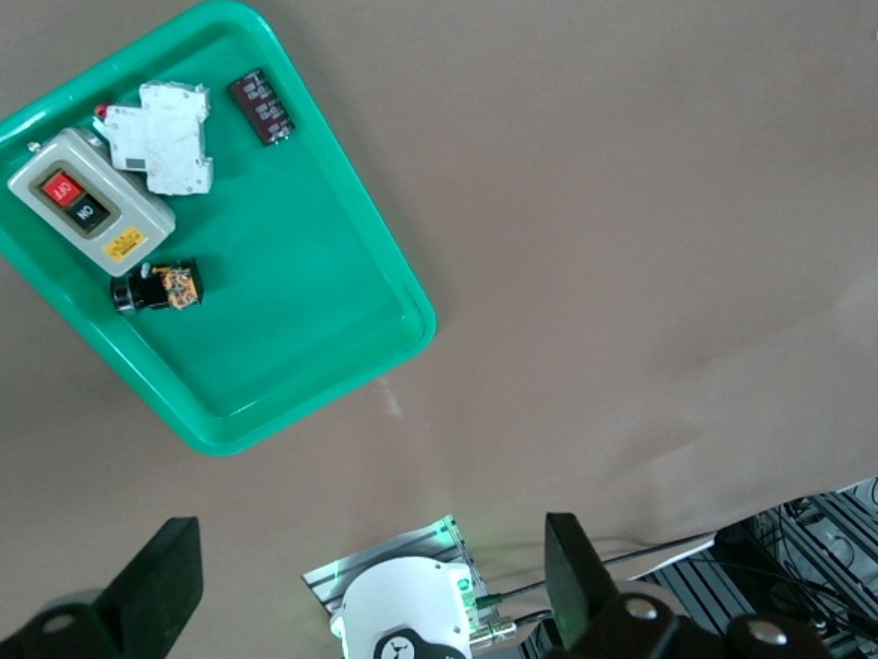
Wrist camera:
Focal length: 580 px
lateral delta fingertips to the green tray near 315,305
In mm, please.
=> Probably 79 mm to the left.
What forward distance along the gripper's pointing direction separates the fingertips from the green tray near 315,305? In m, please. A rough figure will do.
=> Close to 0.37 m.
